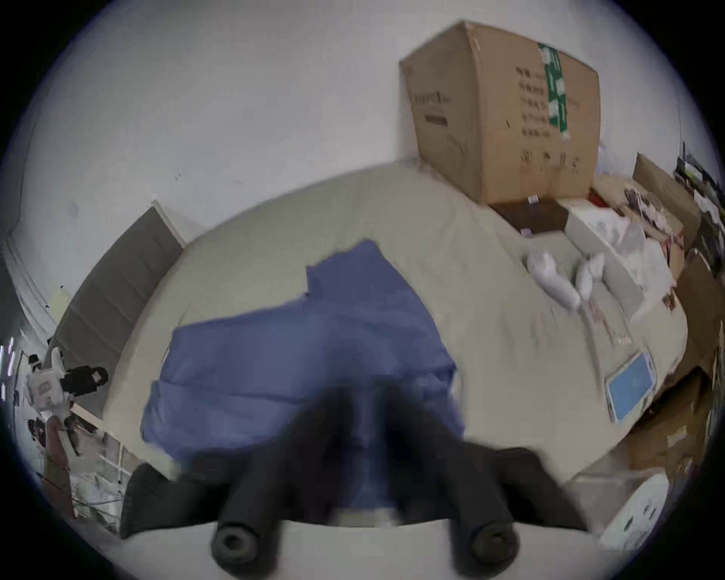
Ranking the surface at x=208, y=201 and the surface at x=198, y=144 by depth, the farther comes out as the surface at x=208, y=201.
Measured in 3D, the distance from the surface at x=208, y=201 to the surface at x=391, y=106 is 0.862 meters.
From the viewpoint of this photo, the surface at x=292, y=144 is 0.664 meters away.
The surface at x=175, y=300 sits 0.559 meters from the camera.
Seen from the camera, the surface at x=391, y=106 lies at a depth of 0.592 meters.
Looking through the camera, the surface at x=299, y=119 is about 0.600 meters away.
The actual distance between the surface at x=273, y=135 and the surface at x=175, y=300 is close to 0.698 meters.
